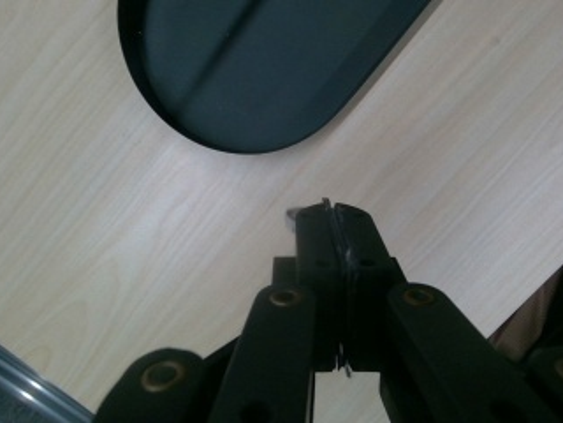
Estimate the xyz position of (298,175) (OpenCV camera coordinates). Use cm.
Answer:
(1.2, -2.5, 27.0)

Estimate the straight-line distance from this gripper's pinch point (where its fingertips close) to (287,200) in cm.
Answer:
16.1

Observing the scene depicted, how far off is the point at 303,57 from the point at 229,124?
0.067m

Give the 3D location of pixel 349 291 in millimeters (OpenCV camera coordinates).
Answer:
(14, 17, 81)

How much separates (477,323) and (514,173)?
0.376ft

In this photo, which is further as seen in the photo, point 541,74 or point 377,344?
point 541,74

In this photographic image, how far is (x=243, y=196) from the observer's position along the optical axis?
27.3 cm

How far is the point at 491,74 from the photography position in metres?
0.254

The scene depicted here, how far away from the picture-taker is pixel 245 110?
0.860 feet

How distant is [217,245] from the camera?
0.281 meters

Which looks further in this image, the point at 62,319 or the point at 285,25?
the point at 62,319

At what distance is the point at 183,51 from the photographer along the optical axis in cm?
25.5

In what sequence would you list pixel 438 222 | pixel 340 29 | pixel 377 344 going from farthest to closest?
1. pixel 438 222
2. pixel 340 29
3. pixel 377 344

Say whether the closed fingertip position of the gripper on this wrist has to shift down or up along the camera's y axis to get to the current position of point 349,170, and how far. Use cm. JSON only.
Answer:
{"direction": "up", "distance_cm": 3.7}

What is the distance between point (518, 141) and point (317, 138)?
0.463 ft

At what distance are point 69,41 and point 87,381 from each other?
0.251 meters

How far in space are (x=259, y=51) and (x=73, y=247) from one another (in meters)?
0.193

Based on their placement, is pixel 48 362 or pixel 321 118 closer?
pixel 321 118

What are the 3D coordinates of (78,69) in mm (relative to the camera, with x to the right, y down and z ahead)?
(-138, -96, 262)

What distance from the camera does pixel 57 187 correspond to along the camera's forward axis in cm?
27.6

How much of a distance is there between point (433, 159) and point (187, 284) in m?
0.200

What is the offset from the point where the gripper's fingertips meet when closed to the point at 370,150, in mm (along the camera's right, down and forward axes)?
(49, -50, 152)

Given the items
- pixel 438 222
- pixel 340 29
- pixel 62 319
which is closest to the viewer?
pixel 340 29

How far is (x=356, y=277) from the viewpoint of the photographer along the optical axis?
3.12 inches

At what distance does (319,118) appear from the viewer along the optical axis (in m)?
0.262

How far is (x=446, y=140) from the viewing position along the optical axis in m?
0.263

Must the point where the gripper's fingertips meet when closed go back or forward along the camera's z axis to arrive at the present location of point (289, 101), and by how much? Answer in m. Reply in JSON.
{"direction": "forward", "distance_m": 0.148}
